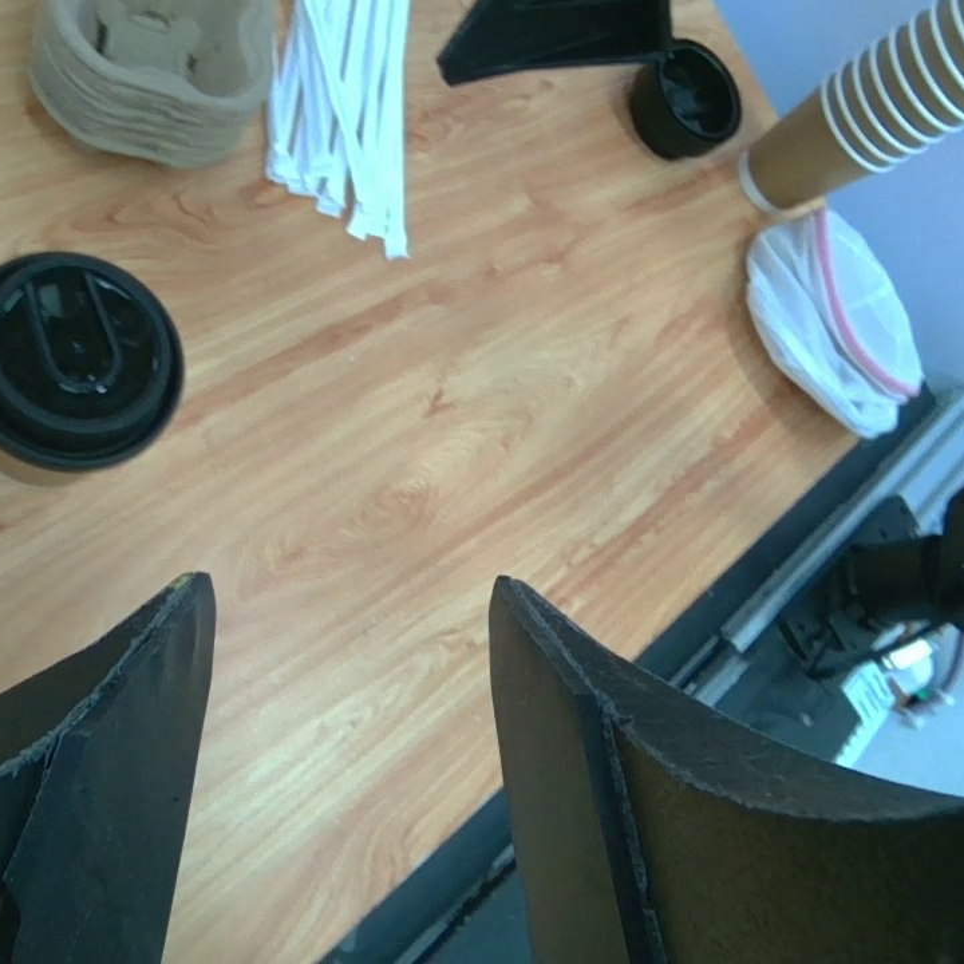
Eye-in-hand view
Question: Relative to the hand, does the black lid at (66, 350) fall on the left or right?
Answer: Left

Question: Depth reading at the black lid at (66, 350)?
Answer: ~32.8 centimetres

